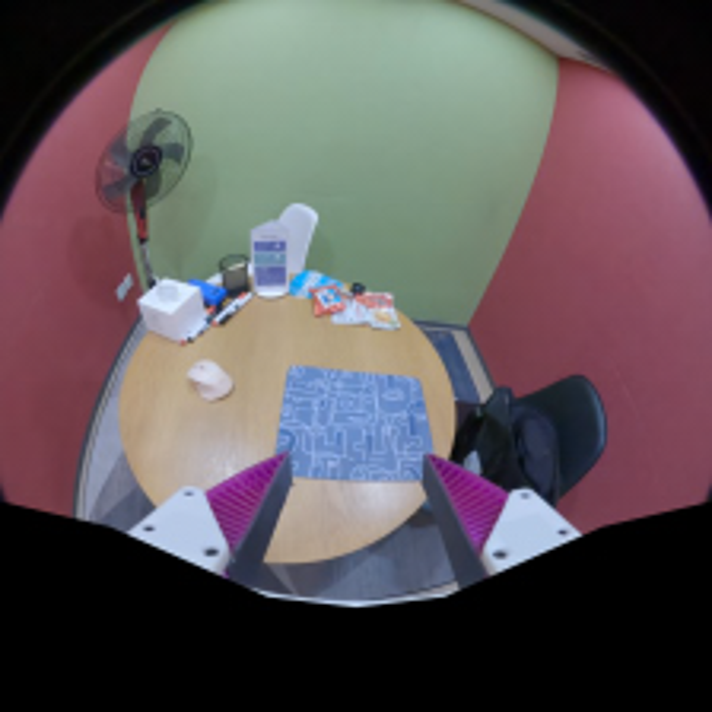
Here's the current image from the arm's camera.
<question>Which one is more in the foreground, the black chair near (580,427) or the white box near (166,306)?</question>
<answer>the white box</answer>
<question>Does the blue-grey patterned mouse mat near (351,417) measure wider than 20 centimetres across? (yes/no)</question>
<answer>yes</answer>
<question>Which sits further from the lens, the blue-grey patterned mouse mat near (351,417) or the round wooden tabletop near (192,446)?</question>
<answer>the blue-grey patterned mouse mat</answer>
